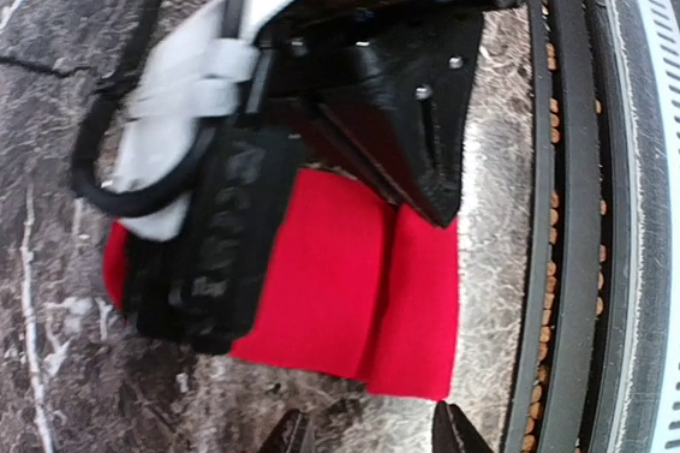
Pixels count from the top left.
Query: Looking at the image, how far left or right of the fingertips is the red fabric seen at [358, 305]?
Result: My estimate is 0.004 m left.
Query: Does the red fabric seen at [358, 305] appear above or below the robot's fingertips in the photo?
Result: The red fabric seen at [358, 305] appears above the robot's fingertips in the photo.
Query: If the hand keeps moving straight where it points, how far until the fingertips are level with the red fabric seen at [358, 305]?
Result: Roughly 0.064 m ahead of the tips.
